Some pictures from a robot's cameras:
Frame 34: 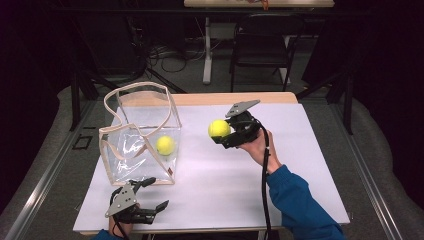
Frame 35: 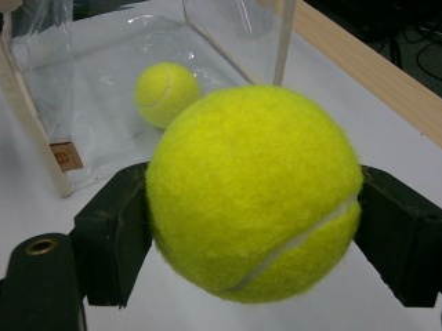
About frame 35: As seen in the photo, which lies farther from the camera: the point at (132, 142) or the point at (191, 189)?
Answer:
the point at (132, 142)
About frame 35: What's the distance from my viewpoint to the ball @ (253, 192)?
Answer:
2.8 inches
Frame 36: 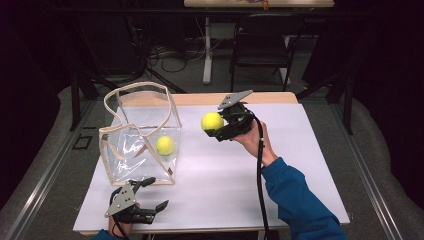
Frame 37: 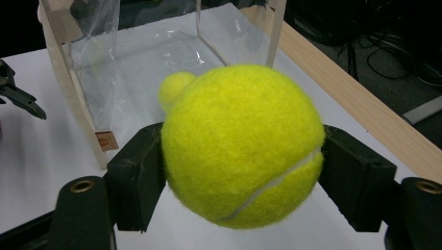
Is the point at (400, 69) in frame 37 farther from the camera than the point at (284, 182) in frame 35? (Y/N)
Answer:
Y
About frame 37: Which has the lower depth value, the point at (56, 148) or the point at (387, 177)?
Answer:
the point at (387, 177)
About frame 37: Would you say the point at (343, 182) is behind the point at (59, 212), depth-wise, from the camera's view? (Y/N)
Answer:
Y
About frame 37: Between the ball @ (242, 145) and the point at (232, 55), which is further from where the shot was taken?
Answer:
the point at (232, 55)
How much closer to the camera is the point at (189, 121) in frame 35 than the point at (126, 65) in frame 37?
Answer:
12.2 inches
